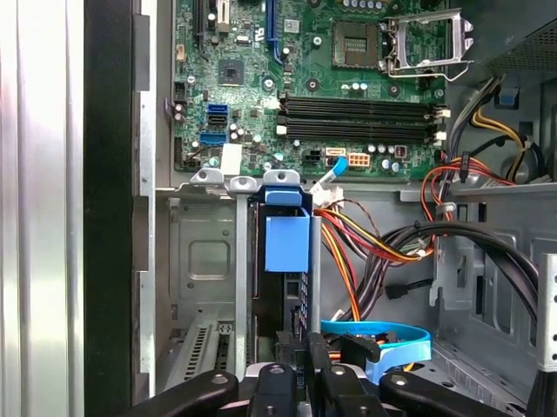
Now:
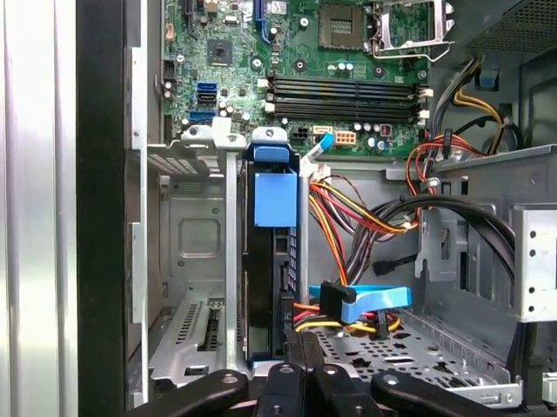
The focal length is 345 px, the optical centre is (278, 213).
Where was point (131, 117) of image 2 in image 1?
[139, 163]
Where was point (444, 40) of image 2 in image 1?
[462, 59]
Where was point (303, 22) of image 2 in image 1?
[316, 40]
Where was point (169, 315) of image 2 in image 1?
[178, 338]
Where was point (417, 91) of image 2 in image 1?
[433, 111]
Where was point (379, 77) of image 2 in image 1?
[394, 96]
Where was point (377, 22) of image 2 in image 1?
[392, 39]
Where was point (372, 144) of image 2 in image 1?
[386, 166]
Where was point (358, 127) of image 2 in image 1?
[372, 148]
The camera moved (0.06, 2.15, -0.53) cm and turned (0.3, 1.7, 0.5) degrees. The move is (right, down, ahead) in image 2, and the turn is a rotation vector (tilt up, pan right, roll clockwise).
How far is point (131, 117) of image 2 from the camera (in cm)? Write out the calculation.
Match in image 1: (139, 163)
Lens distortion: small
Corrected for the turn = (139, 163) rotated by (-0.3, -1.7, -0.5) degrees = (127, 166)
Shift in y = 166 − 117 = 49 px
Pixels from centre = 166 − 213 = -47 px
Depth = (focal length × move down − pixels from centre × move ahead) / shift = (345 × 2.15 − (-47) × (-0.53)) / 49 = (741.75 − 24.91) / 49 = 716.84 / 49 = 14.6 cm
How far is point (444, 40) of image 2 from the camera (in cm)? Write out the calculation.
Match in image 1: (462, 59)
Lens distortion: small
Corrected for the turn = (462, 59) rotated by (-0.3, -1.7, -0.5) degrees = (447, 62)
Shift in y = 62 − 40 = 22 px
Pixels from centre = 62 − 213 = -151 px
Depth = (focal length × move down − pixels from centre × move ahead) / shift = (345 × 2.15 − (-151) × (-0.53)) / 22 = (741.75 − 80.03) / 22 = 661.72 / 22 = 30.1 cm
